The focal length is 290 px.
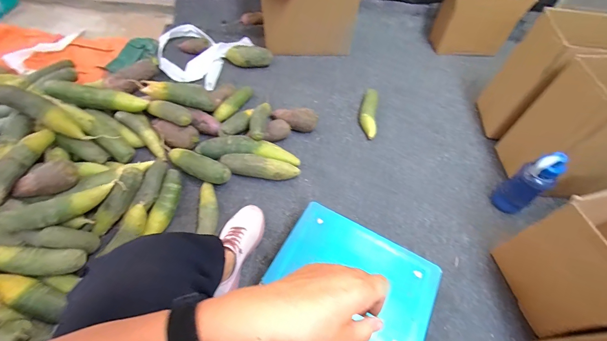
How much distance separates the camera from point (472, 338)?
0.627 meters

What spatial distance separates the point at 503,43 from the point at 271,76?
927 mm

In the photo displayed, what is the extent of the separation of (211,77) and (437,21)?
0.943 meters

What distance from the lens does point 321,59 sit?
1146mm

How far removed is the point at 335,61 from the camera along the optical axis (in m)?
1.143

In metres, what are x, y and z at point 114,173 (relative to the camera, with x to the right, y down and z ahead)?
(-0.472, 0.007, 0.723)

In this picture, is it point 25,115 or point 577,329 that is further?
point 25,115

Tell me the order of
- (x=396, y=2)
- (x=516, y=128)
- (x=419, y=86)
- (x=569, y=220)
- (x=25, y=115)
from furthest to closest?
(x=396, y=2) → (x=419, y=86) → (x=516, y=128) → (x=25, y=115) → (x=569, y=220)

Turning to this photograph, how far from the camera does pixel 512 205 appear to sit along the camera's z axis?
2.595 feet

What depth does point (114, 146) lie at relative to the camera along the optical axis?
32.00 inches

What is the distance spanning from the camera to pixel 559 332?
1.875 ft

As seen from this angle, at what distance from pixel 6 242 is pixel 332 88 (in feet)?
3.217

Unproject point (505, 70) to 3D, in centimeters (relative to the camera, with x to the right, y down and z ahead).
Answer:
(62.2, -31.0, 89.1)

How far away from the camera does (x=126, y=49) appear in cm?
115.1

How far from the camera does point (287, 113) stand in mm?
922

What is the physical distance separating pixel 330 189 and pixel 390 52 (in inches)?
28.45

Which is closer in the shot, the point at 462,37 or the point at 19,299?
the point at 19,299

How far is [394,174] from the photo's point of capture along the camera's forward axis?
2.833 ft

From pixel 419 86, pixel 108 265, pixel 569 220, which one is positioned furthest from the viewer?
pixel 419 86

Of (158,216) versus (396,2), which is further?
(396,2)

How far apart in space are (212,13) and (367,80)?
0.850 metres

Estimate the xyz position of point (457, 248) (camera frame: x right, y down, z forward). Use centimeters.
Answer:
(39.6, 20.1, 74.3)

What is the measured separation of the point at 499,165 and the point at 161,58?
1206 mm
